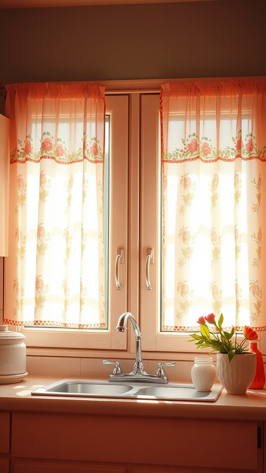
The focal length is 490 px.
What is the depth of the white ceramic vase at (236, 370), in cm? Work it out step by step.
Endpoints: (236, 354), (236, 394)
True size ≈ 16.2 cm
Apparent size = 394 - 354 = 40 px
Depth = focal length × true size / apparent size = 490 × 16.2 / 40 = 198.4 cm
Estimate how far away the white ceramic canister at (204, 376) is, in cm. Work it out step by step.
Endpoints: (203, 356), (203, 391)
True size ≈ 14.7 cm
Apparent size = 391 - 356 = 35 px
Depth = focal length × true size / apparent size = 490 × 14.7 / 35 = 205.8 cm
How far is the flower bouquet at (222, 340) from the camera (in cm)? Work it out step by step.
Endpoints: (196, 322), (246, 346)
True size ≈ 23.3 cm
Apparent size = √((246 - 196)² + (346 - 322)²) = 55 px
Depth = focal length × true size / apparent size = 490 × 23.3 / 55 = 207.6 cm
